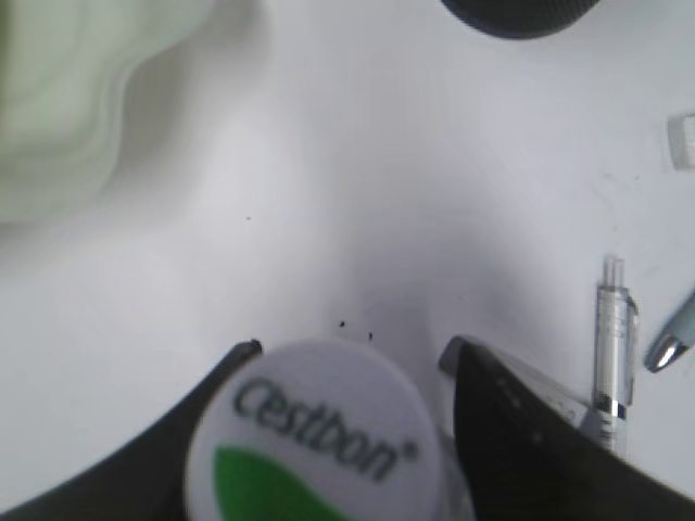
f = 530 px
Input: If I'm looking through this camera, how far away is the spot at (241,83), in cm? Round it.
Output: About 21cm.
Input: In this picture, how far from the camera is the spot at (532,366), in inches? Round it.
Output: About 9in.
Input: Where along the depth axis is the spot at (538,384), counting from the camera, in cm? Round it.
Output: About 21cm.
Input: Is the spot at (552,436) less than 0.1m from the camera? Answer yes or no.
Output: Yes.
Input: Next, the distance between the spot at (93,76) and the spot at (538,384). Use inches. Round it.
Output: About 8in.
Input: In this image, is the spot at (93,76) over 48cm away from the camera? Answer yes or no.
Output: No.
